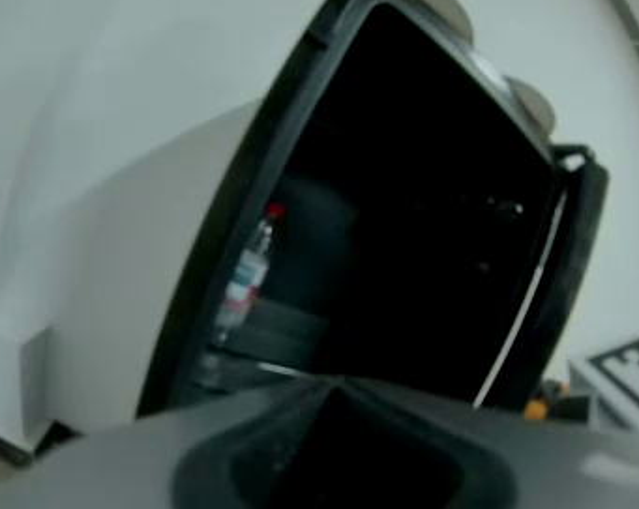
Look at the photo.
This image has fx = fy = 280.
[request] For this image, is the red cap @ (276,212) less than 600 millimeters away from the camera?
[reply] yep
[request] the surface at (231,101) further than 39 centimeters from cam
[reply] yep
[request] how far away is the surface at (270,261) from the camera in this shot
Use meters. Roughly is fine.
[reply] 0.51 meters
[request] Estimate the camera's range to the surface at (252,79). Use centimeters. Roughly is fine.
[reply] 49 centimeters
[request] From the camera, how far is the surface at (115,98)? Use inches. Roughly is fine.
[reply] 16 inches
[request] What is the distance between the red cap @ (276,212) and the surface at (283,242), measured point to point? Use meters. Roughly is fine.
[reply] 0.07 meters
